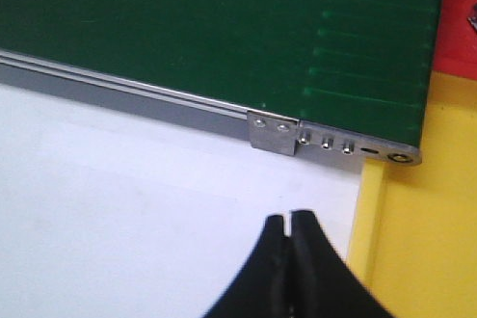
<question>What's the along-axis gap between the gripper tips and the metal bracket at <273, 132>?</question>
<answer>I'd say 195 millimetres.</answer>
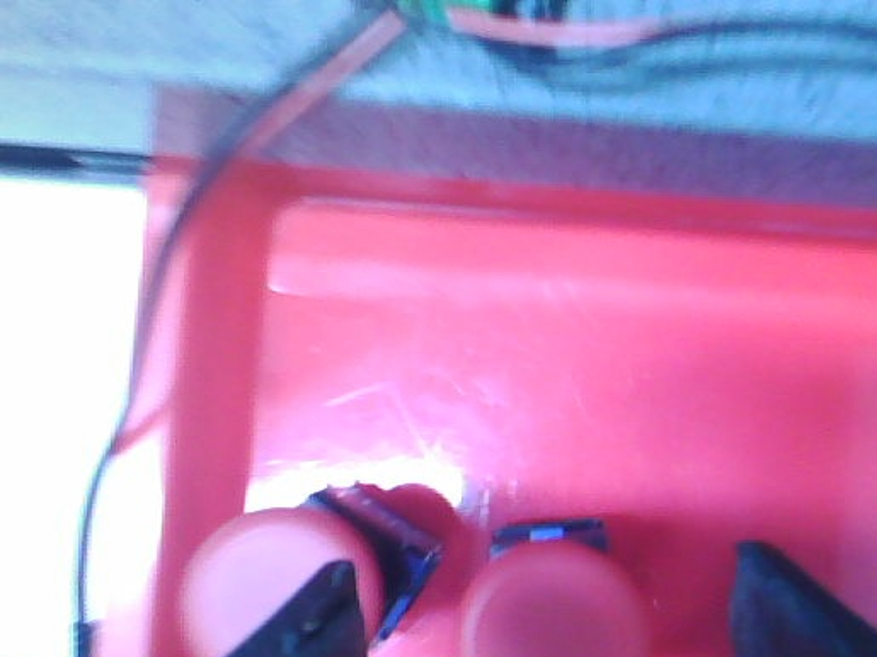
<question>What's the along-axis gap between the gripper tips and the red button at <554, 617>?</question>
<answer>I'd say 41 millimetres.</answer>
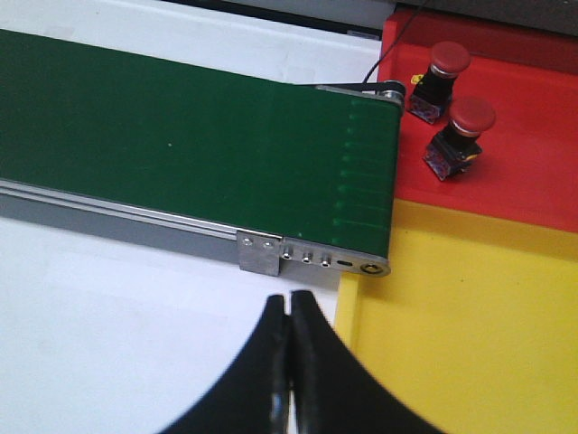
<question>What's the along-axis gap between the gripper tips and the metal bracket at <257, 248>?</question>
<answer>I'd say 204 millimetres.</answer>
